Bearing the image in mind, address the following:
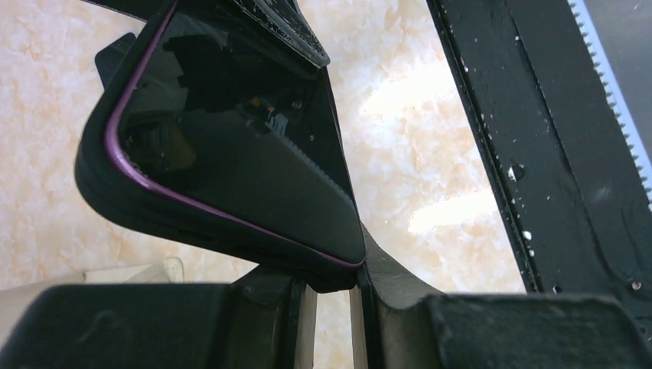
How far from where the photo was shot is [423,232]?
1.168ft

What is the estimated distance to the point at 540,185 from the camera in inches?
13.15

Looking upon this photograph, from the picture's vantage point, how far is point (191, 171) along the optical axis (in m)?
0.073

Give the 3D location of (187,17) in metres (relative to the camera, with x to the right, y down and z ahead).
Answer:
(-0.045, -0.053, 0.104)

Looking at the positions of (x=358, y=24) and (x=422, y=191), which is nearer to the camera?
(x=422, y=191)

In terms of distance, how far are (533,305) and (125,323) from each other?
4.0 centimetres

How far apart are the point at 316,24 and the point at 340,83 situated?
8.0cm

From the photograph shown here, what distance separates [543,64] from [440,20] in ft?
0.386

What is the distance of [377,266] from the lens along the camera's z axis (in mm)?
92

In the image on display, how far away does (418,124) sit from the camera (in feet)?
1.194

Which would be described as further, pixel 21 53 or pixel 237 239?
pixel 21 53

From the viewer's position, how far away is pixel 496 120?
347mm

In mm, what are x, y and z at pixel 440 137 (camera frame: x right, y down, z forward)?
(118, -50, 359)

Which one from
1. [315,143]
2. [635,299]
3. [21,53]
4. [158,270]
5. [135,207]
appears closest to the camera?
[135,207]

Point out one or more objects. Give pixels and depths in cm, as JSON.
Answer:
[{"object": "black phone case", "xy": [123, 207], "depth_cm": 6.5}, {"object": "dark phone", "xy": [231, 146], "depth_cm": 8.8}]

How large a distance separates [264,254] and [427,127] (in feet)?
1.027

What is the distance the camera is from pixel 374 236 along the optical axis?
366 mm

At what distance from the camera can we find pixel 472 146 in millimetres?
352
